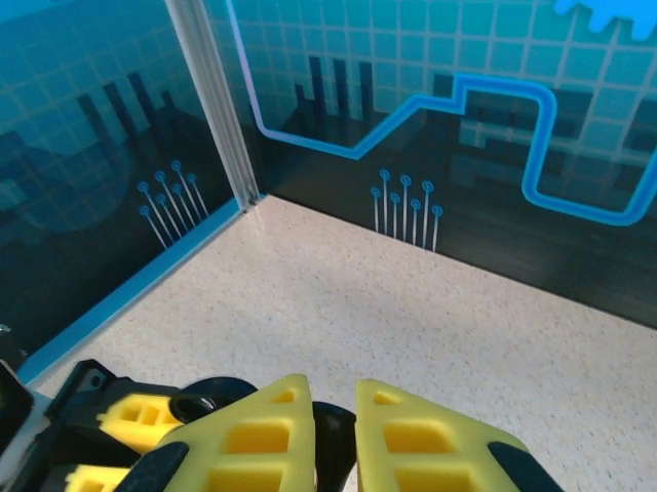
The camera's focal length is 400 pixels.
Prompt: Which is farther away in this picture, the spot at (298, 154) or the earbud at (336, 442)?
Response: the spot at (298, 154)

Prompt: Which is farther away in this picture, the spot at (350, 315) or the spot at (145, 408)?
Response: the spot at (350, 315)

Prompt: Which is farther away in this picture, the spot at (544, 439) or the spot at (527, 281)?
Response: the spot at (527, 281)

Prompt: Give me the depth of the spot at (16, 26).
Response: 49.4cm

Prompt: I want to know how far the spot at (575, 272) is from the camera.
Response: 54.4cm

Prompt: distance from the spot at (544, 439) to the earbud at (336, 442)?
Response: 46.2cm

